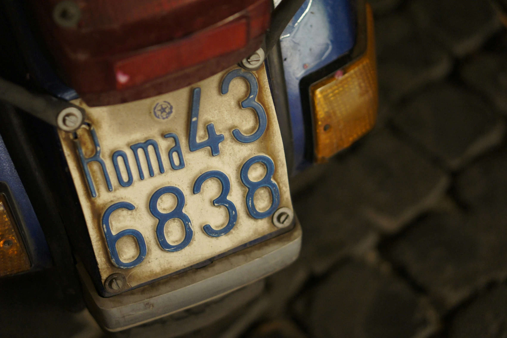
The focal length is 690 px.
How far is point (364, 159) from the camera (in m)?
0.896
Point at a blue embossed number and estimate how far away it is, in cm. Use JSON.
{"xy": [247, 103], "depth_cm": 53.3}
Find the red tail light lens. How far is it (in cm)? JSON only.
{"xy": [181, 54], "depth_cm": 44.6}
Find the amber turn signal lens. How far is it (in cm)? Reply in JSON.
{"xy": [347, 102], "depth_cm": 60.9}
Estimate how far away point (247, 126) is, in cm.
54.0
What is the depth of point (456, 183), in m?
0.876
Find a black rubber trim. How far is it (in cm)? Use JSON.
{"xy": [281, 102], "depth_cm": 58.5}
